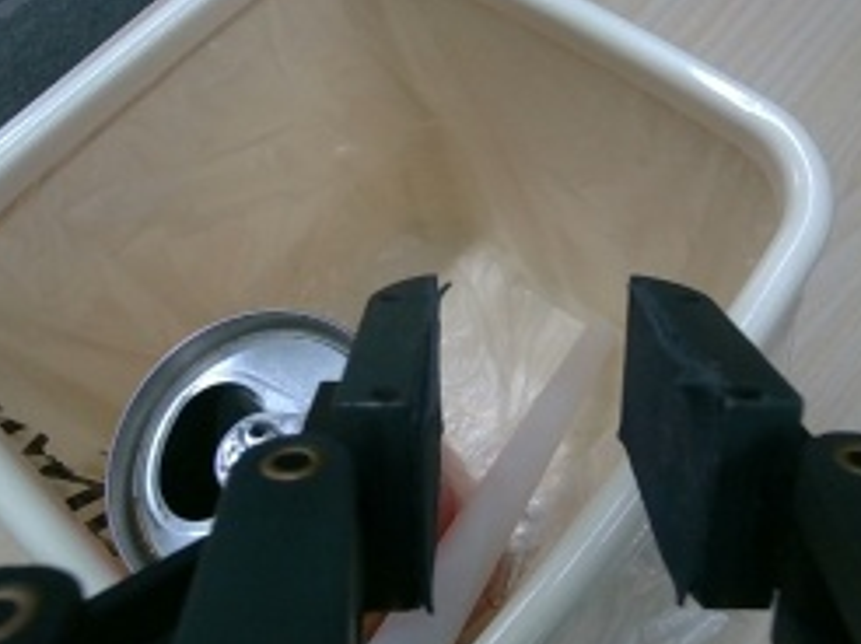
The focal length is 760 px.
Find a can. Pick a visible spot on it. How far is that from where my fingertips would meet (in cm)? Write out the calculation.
Where the fingertips would meet: pixel (545, 334), depth ≈ 11.2 cm
Can: pixel (225, 393), depth ≈ 12.6 cm
Ahead = object depth - fingertip depth = 12.6 - 11.2 = 1.4 cm
Right of the fingertips ≈ -5.2 cm
Down from the fingertips ≈ 1.1 cm
Distance = √(ahead² + right² + down²) = √(1.4² + (-5.2)² + 1.1²) = 5.5 cm
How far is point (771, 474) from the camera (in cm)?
7.4
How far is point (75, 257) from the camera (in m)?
0.198
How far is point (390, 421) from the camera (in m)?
0.075
